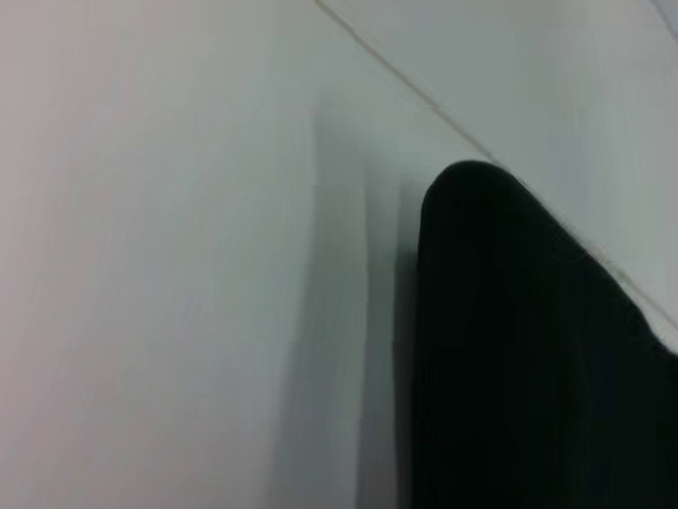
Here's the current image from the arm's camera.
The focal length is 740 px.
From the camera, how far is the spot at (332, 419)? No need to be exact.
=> Approximately 0.21 m
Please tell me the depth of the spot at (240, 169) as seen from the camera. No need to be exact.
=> Approximately 0.22 m
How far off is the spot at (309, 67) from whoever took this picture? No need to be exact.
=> Approximately 0.26 m
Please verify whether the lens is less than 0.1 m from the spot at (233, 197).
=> No
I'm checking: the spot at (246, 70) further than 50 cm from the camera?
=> No
